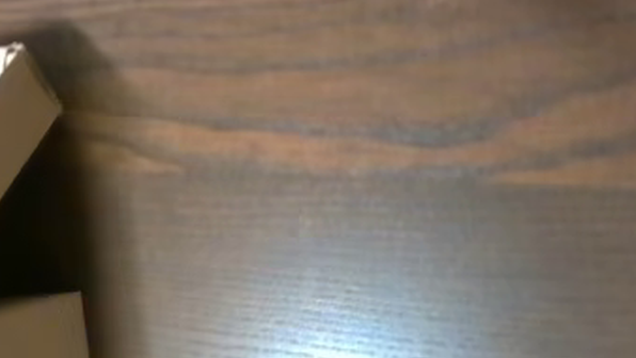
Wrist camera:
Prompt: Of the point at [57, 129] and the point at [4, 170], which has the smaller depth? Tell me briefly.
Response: Going with the point at [4, 170].

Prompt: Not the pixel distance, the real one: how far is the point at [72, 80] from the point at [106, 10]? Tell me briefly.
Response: Estimated: 40 mm.

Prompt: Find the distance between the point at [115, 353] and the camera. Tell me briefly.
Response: About 311 mm from the camera.

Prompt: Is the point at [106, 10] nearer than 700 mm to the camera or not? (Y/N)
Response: Y

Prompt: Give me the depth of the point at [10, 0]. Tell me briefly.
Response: I'd say 329 mm.

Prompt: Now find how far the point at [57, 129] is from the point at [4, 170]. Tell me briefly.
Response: They're about 52 mm apart.

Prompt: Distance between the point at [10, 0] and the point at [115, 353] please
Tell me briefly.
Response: Straight line: 198 mm.

